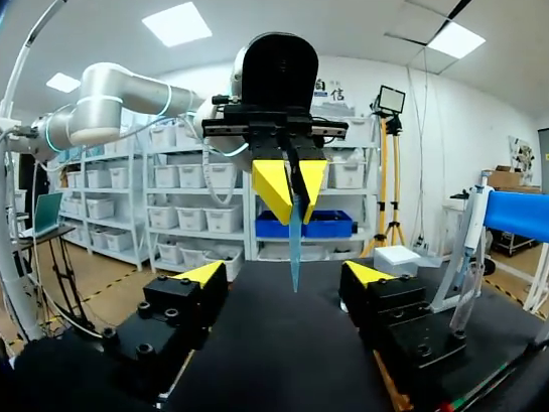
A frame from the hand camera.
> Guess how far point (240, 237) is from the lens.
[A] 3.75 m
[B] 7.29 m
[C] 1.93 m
C
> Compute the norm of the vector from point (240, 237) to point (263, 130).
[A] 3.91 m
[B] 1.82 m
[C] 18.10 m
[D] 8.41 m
B
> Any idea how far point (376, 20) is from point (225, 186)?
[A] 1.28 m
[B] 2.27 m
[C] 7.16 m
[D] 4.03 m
B
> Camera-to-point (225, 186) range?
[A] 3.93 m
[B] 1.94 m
B
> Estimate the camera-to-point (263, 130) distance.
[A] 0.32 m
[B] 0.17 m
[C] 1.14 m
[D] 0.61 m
B
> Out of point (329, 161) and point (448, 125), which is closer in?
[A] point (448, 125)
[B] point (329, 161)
B
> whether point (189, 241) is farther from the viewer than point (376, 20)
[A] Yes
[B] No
A
